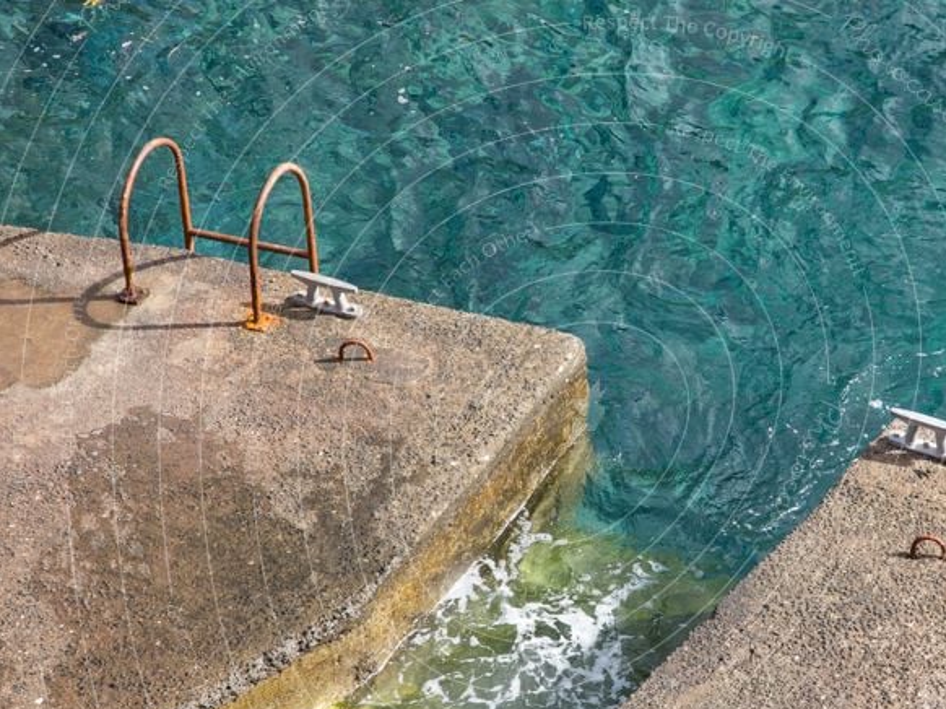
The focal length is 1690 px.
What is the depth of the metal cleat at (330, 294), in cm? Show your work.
Opposite edges: (287, 299), (363, 314)
True size ≈ 33.5 cm
Size in pixels = √((363 - 287)² + (314 - 299)²) = 77 px
Depth = focal length · true size / size in pixels = 1690 · 33.5 / 77 = 735.3 cm
